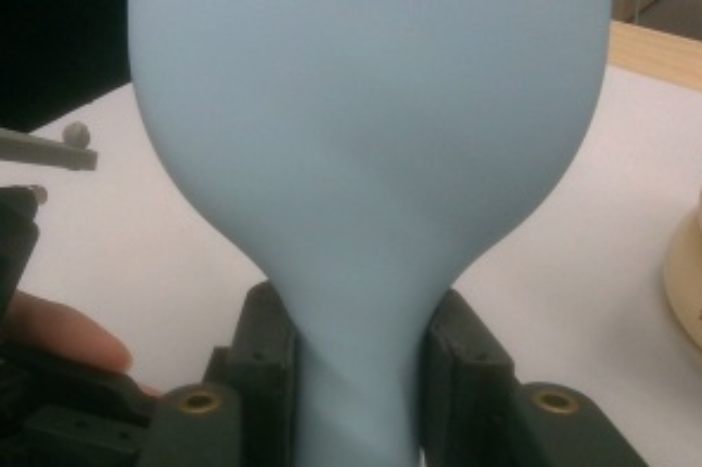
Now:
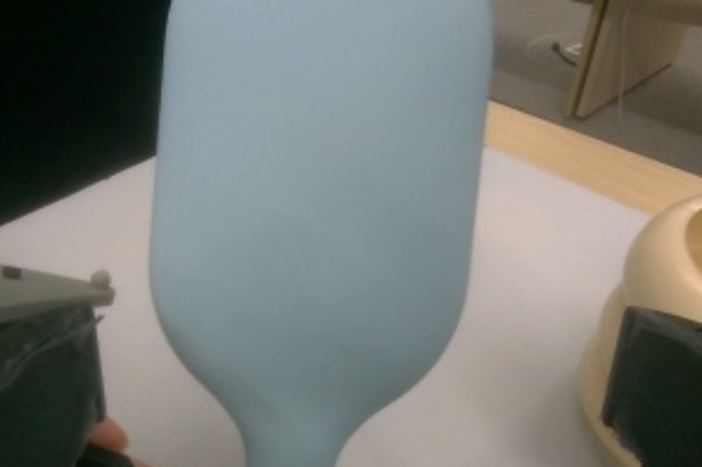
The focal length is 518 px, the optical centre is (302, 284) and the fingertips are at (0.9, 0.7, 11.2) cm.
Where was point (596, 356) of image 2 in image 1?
[693, 241]
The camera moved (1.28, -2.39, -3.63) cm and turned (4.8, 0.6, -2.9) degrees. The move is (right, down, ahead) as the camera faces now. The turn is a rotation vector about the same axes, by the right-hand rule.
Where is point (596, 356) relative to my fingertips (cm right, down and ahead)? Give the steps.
In image 1: (693, 241)
Lens distortion: small
Corrected for the turn = (693, 241) rotated by (-4.8, -0.6, 2.9) degrees = (684, 304)
Disparity in x = 684 − 596 = 88 px
Pixels from centre = 684 − 302 = 382 px
Depth = (focal length × move right − pixels from centre × move ahead) / disparity = (518 × 1.28 − 382 × (-3.63)) / 88 = (663.04 − (-1386.66)) / 88 = 2049.7 / 88 = 23.3 cm
Right of the camera = (x − centre x) × depth / focal length = (596 − 302) × 23.3 / 518 = 13.2 cm
Down from the camera = (y − centre y) × depth / focal length = (356 − 284) × 23.3 / 518 = 3.2 cm
From the fingertips = (right, down, depth) − fingertips = (13.2, 3.2, 23.3) − (0.9, 0.7, 11.2) = (12.3, 2.5, 12.1) cm
Between the fingers? no
